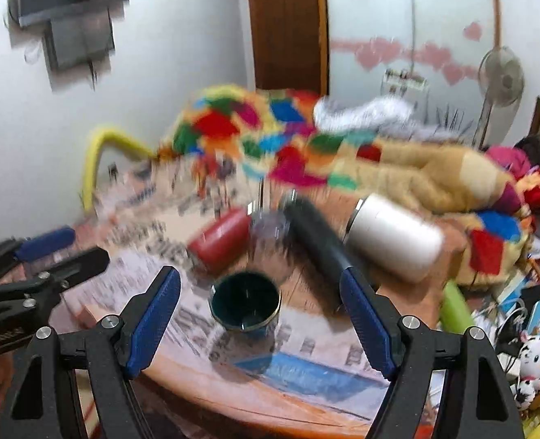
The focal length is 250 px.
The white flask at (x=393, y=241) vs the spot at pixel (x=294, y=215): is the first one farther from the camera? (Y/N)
N
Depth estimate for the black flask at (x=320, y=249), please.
32.3 centimeters
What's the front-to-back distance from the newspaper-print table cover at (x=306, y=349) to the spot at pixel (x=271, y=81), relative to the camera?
232.5 centimeters
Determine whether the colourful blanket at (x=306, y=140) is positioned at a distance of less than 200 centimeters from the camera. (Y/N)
Y
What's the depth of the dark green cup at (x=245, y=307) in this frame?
29.0 centimeters
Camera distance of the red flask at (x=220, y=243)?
35.3 centimeters
